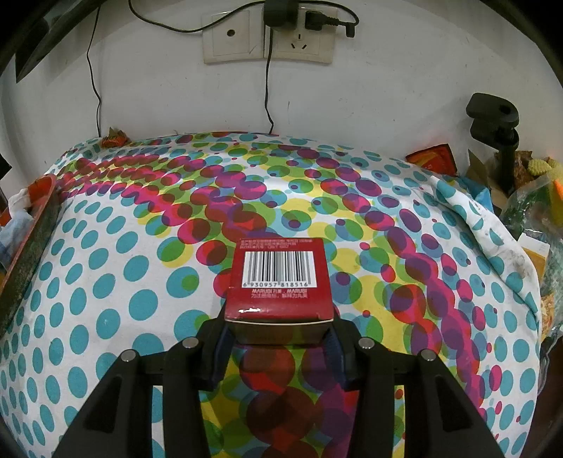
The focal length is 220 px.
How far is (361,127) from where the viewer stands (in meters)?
0.252

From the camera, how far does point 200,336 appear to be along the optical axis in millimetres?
79

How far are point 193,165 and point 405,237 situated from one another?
242mm

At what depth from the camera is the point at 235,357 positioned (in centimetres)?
10.8

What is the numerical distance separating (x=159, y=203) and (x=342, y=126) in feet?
0.825

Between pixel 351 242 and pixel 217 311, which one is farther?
pixel 351 242

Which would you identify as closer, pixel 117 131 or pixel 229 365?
pixel 229 365

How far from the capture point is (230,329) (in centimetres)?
8.8

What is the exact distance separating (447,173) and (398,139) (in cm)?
10.2

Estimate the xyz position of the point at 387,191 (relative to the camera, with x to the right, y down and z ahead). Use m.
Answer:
(0.122, -0.057, 0.212)

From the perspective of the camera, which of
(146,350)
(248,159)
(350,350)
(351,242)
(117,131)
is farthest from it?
(117,131)

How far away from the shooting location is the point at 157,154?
0.263 m

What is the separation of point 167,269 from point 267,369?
9.9cm

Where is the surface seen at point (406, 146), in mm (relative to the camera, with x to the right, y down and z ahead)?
(191, -143, 254)

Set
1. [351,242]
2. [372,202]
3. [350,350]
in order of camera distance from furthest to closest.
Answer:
[372,202] > [351,242] > [350,350]

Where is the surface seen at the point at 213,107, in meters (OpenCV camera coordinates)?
(-0.096, -0.202, 0.267)

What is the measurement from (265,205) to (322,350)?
0.128 meters

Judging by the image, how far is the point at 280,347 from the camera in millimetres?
113

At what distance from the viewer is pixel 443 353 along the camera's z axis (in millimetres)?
102

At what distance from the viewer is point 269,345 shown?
0.114m

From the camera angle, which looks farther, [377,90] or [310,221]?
[377,90]

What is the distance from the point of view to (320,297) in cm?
8.5

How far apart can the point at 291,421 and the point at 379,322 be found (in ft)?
0.265
